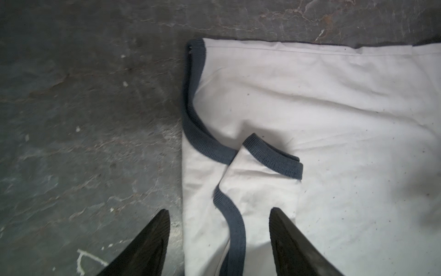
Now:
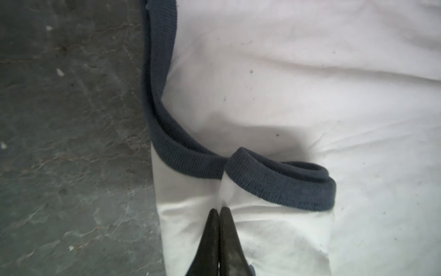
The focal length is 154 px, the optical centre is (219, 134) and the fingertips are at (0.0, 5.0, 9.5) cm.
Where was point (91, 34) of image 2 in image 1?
[149, 62]
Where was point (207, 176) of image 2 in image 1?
[219, 158]
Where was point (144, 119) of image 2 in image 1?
[177, 118]
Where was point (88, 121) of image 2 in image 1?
[138, 117]
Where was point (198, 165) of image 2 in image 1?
[215, 149]
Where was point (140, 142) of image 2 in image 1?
[172, 134]
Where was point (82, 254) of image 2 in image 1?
[119, 215]
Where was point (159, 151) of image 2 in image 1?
[189, 137]
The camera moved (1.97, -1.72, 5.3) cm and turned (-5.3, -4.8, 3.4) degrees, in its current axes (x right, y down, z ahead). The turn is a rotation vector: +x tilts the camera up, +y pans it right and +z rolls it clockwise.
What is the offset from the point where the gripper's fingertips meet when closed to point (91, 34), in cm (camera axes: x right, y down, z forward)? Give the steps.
Same point in image 1: (149, 62)
Lens distortion: small
Corrected for the turn = (149, 62) rotated by (5.3, 4.8, -3.4) degrees = (157, 51)
Disparity in x = 157 - 91 = 66 px
Pixels from centre = 157 - 219 = -62 px
Depth = (focal length * move right - pixels from centre * move ahead) / disparity = (154 * 1.97 - (-62) * 5.3) / 66 = (303.38 - (-328.6)) / 66 = 631.98 / 66 = 9.6 cm
Right of the camera ≈ -8.0 cm
Down from the camera ≈ -5.8 cm
From the fingertips = (right, down, depth) - fingertips = (-8.0, -5.8, 9.6) - (0.0, 5.0, 9.5) = (-8.0, -10.8, 0.1) cm
Is that point where the fingertips would close? no
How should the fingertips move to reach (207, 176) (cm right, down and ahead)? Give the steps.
Same point in image 1: (219, 158)
Lens distortion: small
Corrected for the turn = (219, 158) rotated by (5.3, 4.8, -3.4) degrees = (233, 143)
Disparity in y = 143 - 176 = -33 px
Pixels from centre = 143 - 134 = 9 px
Depth = (focal length * move down - pixels from centre * move ahead) / disparity = (154 * (-1.72) - 9 * 5.3) / (-33) = (-264.88 - 47.7) / (-33) = -312.58 / (-33) = 9.5 cm
Right of the camera ≈ -0.7 cm
Down from the camera ≈ 2.4 cm
From the fingertips = (right, down, depth) - fingertips = (-0.7, 2.4, 9.5) - (0.0, 5.0, 9.5) = (-0.7, -2.6, 0.0) cm
Is that point where the fingertips would close? no
